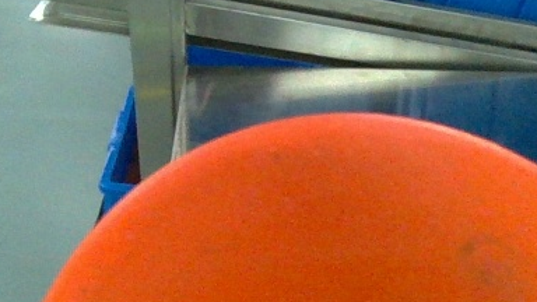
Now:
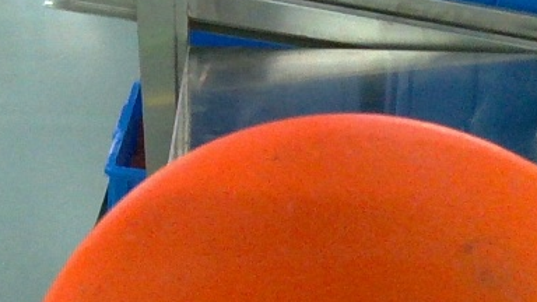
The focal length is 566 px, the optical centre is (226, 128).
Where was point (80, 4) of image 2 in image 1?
[69, 18]
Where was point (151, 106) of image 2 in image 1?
[147, 128]
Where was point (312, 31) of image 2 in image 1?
[321, 49]
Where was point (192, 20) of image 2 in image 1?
[190, 36]
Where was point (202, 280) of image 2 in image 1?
moved
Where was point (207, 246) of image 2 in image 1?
moved
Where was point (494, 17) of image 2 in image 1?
[517, 31]
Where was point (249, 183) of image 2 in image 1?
moved
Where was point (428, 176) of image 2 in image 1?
on the gripper
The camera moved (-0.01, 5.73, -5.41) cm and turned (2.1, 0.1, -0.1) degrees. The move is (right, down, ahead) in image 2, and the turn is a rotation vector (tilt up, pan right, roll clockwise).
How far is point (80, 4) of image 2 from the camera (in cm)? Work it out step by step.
Same point in image 1: (69, 18)
Lens distortion: small
Without the rotation = (69, 18) rotated by (-2.1, -0.1, 0.1) degrees = (69, 39)
Parallax in y = 39 − 4 = 35 px
Pixels from centre = 39 − 128 = -89 px
Depth = (focal length × move down − pixels from centre × move ahead) / parallax = (566 × 5.73 − (-89) × (-5.41)) / 35 = (3243.18 − 481.49) / 35 = 2761.69 / 35 = 78.9 cm
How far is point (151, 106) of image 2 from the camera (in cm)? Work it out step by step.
Same point in image 1: (147, 128)
Lens distortion: small
Without the rotation = (147, 128) rotated by (-2.1, -0.1, 0.1) degrees = (146, 149)
Parallax in y = 149 − 106 = 43 px
Pixels from centre = 149 − 128 = 21 px
Depth = (focal length × move down − pixels from centre × move ahead) / parallax = (566 × 5.73 − 21 × (-5.41)) / 43 = (3243.18 − (-113.61)) / 43 = 3356.79 / 43 = 78.1 cm
